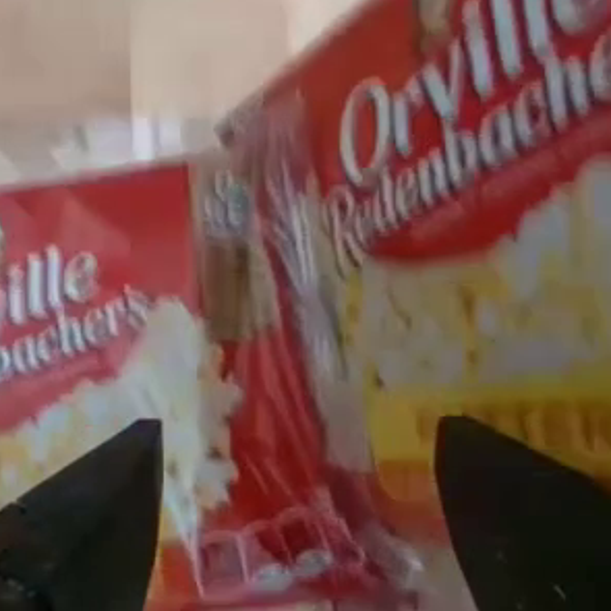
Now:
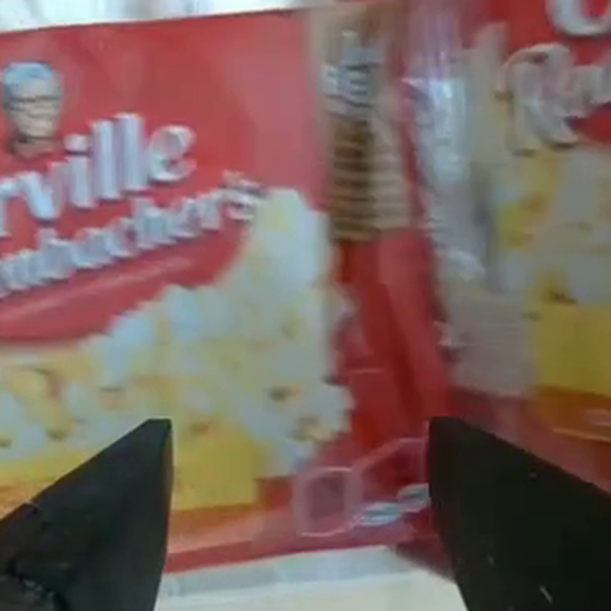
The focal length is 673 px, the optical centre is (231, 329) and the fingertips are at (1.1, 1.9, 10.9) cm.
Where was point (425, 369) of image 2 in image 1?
[304, 448]
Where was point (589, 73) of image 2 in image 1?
[363, 209]
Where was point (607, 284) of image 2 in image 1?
[401, 371]
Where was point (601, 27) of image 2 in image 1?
[367, 175]
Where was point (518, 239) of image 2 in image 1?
[347, 338]
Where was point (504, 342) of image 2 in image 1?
[351, 423]
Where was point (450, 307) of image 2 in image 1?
[317, 395]
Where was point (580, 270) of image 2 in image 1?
[384, 361]
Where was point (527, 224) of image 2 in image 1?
[349, 326]
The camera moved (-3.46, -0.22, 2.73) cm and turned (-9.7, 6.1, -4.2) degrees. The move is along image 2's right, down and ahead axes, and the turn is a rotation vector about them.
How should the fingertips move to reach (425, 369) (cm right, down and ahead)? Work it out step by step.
Match in image 1: (304, 448)
Lens distortion: small
Without the rotation = (304, 448) rotated by (9.7, -6.1, 4.2) degrees = (227, 335)
Parallax in x = 227 - 425 = -198 px
Pixels from centre = 227 - 231 = -4 px
Depth = (focal length * move right - pixels from centre * move ahead) / parallax = (673 * (-3.46) - (-4) * 2.73) / (-198) = (-2328.58 - (-10.92)) / (-198) = -2317.66 / (-198) = 11.7 cm
Right of the camera = (x - centre x) * depth / focal length = (425 - 231) * 11.7 / 673 = 3.4 cm
Down from the camera = (y - centre y) * depth / focal length = (369 - 329) * 11.7 / 673 = 0.7 cm
From the fingertips = (right, down, depth) - fingertips = (3.4, 0.7, 11.7) - (1.1, 1.9, 10.9) = (2.3, -1.2, 0.8) cm
If I closed now, would that point be between the fingertips? maybe
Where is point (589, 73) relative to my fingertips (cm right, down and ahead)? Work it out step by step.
Match in image 1: (363, 209)
Lens distortion: small
Without the rotation = (363, 209) rotated by (9.7, -6.1, 4.2) degrees = (307, 97)
Parallax in x = 307 - 589 = -282 px
Pixels from centre = 307 - 231 = 76 px
Depth = (focal length * move right - pixels from centre * move ahead) / parallax = (673 * (-3.46) - 76 * 2.73) / (-282) = (-2328.58 - 207.48) / (-282) = -2536.06 / (-282) = 9.0 cm
Right of the camera = (x - centre x) * depth / focal length = (589 - 231) * 9.0 / 673 = 4.8 cm
Down from the camera = (y - centre y) * depth / focal length = (73 - 329) * 9.0 / 673 = -3.4 cm
From the fingertips = (right, down, depth) - fingertips = (4.8, -3.4, 9.0) - (1.1, 1.9, 10.9) = (3.7, -5.3, -1.9) cm
If I closed now, would that point be between the fingertips? no
